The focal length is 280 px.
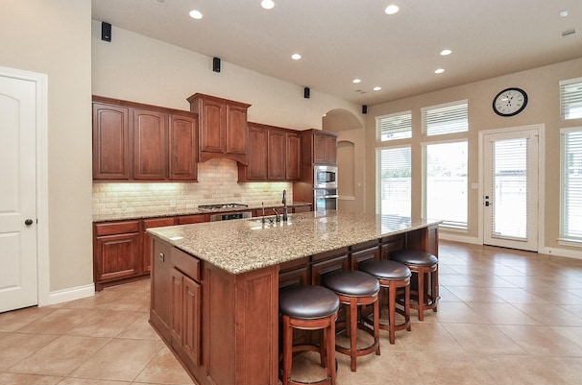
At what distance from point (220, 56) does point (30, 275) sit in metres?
3.97

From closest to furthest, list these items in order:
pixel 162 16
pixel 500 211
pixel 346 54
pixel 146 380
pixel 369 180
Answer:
pixel 146 380 < pixel 162 16 < pixel 346 54 < pixel 500 211 < pixel 369 180

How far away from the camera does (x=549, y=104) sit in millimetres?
5066

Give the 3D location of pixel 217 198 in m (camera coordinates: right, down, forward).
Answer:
(-1.31, 0.10, 4.97)

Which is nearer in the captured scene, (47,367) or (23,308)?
(47,367)

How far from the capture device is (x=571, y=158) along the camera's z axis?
489cm

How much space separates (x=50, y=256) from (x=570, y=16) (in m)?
6.83

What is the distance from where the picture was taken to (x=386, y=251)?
302 cm

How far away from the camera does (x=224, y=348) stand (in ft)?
5.07

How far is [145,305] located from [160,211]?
62.2 inches

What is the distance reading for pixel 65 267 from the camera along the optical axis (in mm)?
3102

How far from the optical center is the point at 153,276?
252 centimetres

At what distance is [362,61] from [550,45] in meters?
2.80

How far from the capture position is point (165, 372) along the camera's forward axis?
77.2 inches

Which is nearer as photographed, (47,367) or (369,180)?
(47,367)

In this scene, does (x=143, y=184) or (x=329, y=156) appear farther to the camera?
(x=329, y=156)

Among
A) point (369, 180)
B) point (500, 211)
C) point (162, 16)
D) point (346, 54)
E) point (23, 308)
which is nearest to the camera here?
point (23, 308)

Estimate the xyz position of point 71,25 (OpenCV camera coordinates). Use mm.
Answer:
(-2437, -1858, 3053)

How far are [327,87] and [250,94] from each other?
1.97 m

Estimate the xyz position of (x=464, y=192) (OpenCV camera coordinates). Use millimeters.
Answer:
(3817, -4, 6172)

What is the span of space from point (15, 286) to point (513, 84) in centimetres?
822

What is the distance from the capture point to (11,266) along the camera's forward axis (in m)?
2.82

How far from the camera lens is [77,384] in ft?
5.98
